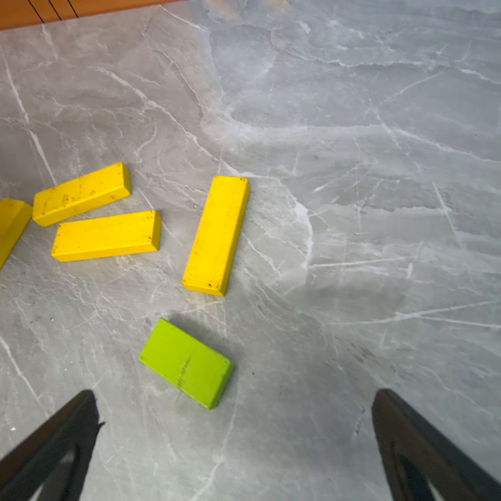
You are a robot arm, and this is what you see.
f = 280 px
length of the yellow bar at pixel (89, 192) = 4 inches
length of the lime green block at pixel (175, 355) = 2 inches
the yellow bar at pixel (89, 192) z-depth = 10 inches
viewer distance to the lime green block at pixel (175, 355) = 7 inches
